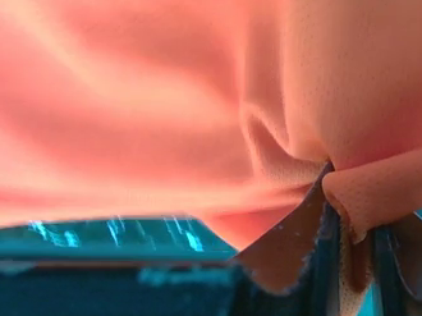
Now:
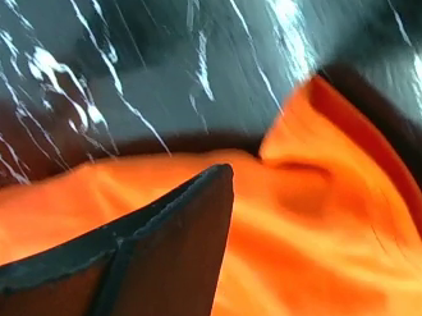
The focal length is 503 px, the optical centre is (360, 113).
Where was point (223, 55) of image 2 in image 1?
out of view
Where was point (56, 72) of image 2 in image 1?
out of view
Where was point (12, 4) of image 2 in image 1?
out of view
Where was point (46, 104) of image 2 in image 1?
out of view
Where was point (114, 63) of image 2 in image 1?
out of view
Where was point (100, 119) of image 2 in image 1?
out of view
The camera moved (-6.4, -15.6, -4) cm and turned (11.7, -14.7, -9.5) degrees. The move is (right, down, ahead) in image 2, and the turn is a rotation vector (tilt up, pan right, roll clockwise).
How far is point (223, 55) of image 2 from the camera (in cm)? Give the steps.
Match in image 1: out of view, so can't triangulate
Depth by eye ≈ 17.2 cm
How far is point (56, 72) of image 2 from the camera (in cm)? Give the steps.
Match in image 1: out of view, so can't triangulate
Depth by eye ≈ 22.1 cm
